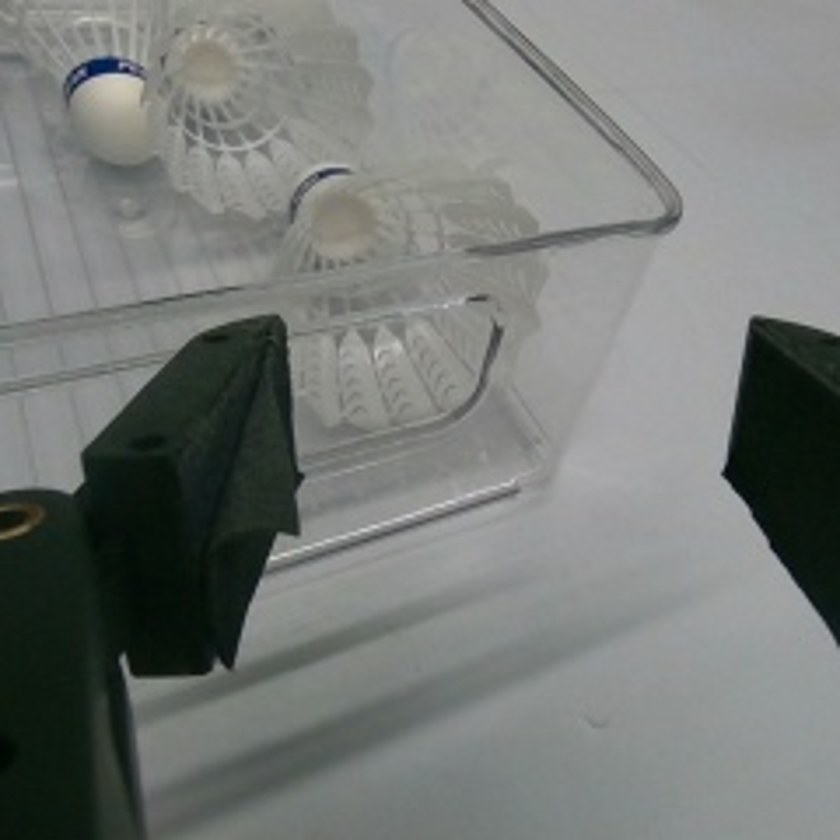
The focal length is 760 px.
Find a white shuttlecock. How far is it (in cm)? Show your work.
Pixel: (257, 78)
Edges: (152, 110), (365, 110)
Apparent size = 365 - 152 = 213 px
True size ≈ 6.1 cm
Depth = focal length × true size / apparent size = 760 × 6.1 / 213 = 21.8 cm
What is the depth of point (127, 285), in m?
0.20
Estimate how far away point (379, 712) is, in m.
0.14
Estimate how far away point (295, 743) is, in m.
0.13
